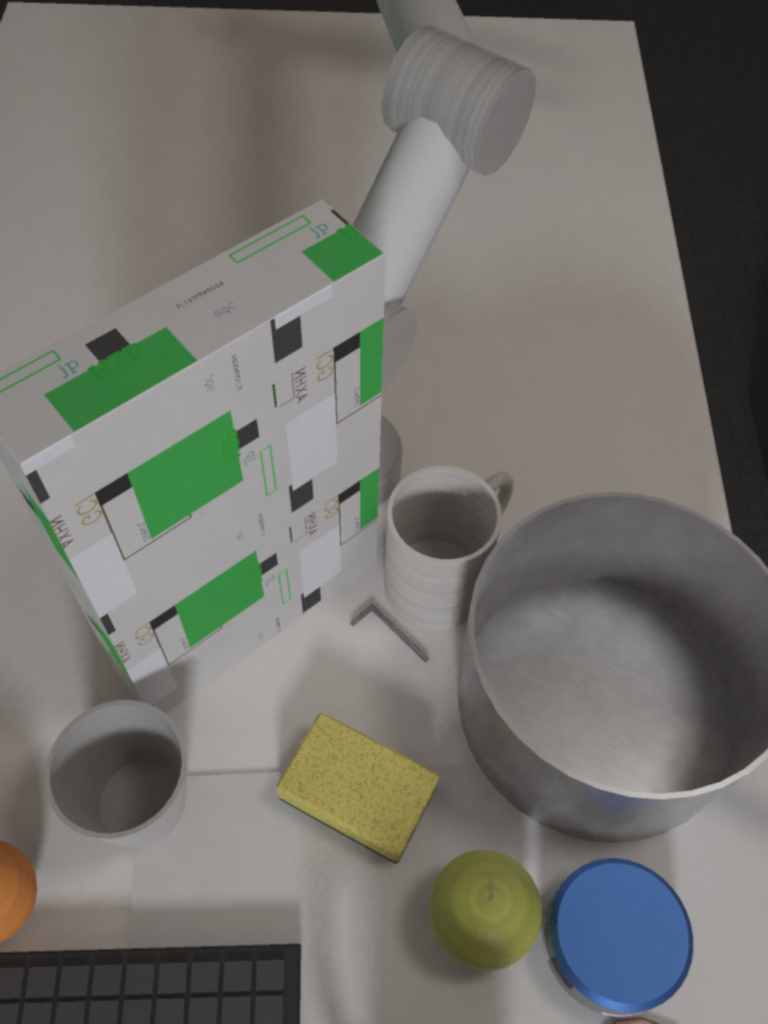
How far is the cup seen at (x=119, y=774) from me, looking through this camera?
about 656 millimetres
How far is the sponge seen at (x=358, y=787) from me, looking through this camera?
about 631 millimetres
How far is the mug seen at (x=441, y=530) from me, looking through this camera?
about 742 millimetres
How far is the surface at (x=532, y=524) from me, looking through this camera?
about 644 millimetres
